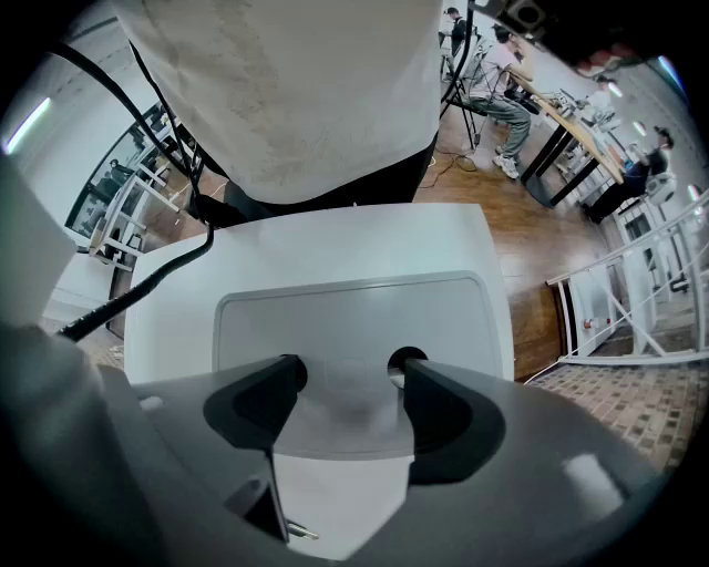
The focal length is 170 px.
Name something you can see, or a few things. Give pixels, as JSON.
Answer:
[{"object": "lid", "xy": [355, 316]}]

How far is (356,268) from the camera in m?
0.13

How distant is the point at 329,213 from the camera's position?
0.15 metres
